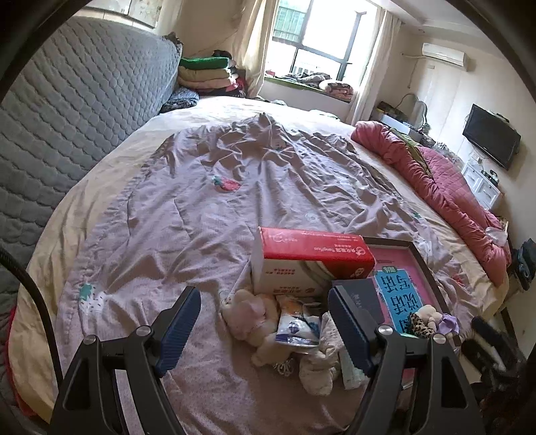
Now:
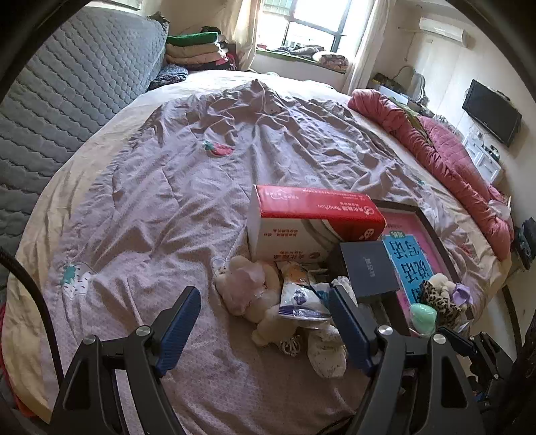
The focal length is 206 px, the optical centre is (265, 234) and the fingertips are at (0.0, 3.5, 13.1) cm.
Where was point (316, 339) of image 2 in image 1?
[307, 363]
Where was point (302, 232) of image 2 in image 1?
[299, 271]
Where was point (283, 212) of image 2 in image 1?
[283, 254]
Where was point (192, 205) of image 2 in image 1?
[202, 239]
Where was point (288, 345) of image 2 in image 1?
[282, 367]
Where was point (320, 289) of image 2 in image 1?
[312, 321]
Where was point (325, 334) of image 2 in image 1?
[314, 358]
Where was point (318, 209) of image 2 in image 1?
[314, 251]
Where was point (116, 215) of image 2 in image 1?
[131, 242]
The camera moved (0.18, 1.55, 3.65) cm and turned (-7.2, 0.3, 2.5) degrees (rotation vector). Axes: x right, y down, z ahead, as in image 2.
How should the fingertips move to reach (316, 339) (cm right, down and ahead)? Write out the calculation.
Match in image 1: (307, 363)
Lens distortion: too large to triangulate
Depth ≈ 17.2 cm
Right of the camera ≈ 4.8 cm
Down from the camera ≈ 10.0 cm
Offset = (right, down, depth) − fingertips = (4.8, 10.0, 17.2) − (0.0, 3.5, 13.1) = (4.8, 6.5, 4.1) cm
Between the fingers? no
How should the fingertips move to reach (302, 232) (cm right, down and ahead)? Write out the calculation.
Match in image 1: (299, 271)
Lens distortion: too large to triangulate
Depth ≈ 22.8 cm
Right of the camera = (x − centre x) × depth / focal length = (302 − 265) × 22.8 / 206 = 4.1 cm
Down from the camera = (y − centre y) × depth / focal length = (232 − 234) × 22.8 / 206 = -0.2 cm
Offset = (right, down, depth) − fingertips = (4.1, -0.2, 22.8) − (0.0, 3.5, 13.1) = (4.1, -3.7, 9.7) cm
Between the fingers? no
